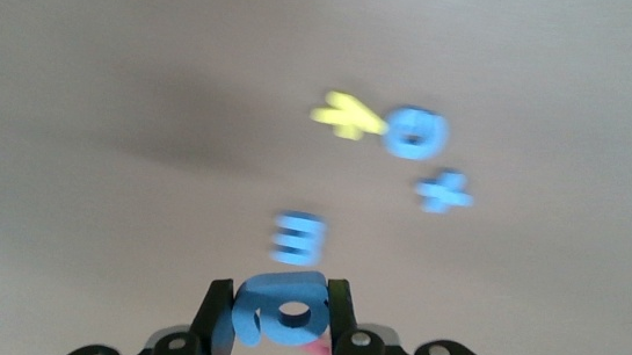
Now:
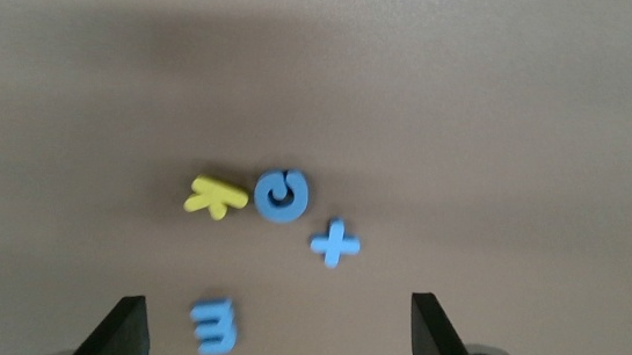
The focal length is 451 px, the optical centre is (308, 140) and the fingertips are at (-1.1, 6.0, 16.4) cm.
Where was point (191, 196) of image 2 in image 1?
[329, 108]
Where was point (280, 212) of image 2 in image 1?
[405, 149]
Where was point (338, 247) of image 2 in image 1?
[450, 197]
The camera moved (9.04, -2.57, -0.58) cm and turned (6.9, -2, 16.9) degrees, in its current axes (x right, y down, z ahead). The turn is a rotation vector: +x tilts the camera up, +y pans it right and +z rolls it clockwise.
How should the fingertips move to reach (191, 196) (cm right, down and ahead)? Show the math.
Same point in image 1: (329, 108)
Lens distortion: small
With the camera's turn undone = (329, 108) rotated by (-6.9, 2, -16.9) degrees = (342, 155)
Parallax in x = 342 - 191 = 151 px
Pixels from centre = 342 - 308 = 34 px
Depth = (focal length * move right - pixels from centre * move ahead) / parallax = (451 * 9.04 - 34 * (-0.58)) / 151 = (4077.04 - (-19.72)) / 151 = 4096.76 / 151 = 27.1 cm
Right of the camera = (x - centre x) * depth / focal length = (191 - 308) * 27.1 / 451 = -7.0 cm
Down from the camera = (y - centre y) * depth / focal length = (196 - 140) * 27.1 / 451 = 3.4 cm
Offset = (right, down, depth) - fingertips = (-7.0, 3.4, 27.1) - (-1.1, 6.0, 16.4) = (-5.9, -2.6, 10.7) cm
Between the fingers? no
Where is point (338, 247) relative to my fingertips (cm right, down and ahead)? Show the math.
Same point in image 1: (450, 197)
Lens distortion: small
With the camera's turn undone = (450, 197) rotated by (-6.9, 2, -16.9) degrees = (489, 206)
Parallax in x = 489 - 338 = 151 px
Pixels from centre = 489 - 308 = 181 px
Depth = (focal length * move right - pixels from centre * move ahead) / parallax = (451 * 9.04 - 181 * (-0.58)) / 151 = (4077.04 - (-104.98)) / 151 = 4182.02 / 151 = 27.7 cm
Right of the camera = (x - centre x) * depth / focal length = (338 - 308) * 27.7 / 451 = 1.8 cm
Down from the camera = (y - centre y) * depth / focal length = (247 - 140) * 27.7 / 451 = 6.6 cm
Offset = (right, down, depth) - fingertips = (1.8, 6.6, 27.7) - (-1.1, 6.0, 16.4) = (2.9, 0.6, 11.3) cm
Between the fingers? no
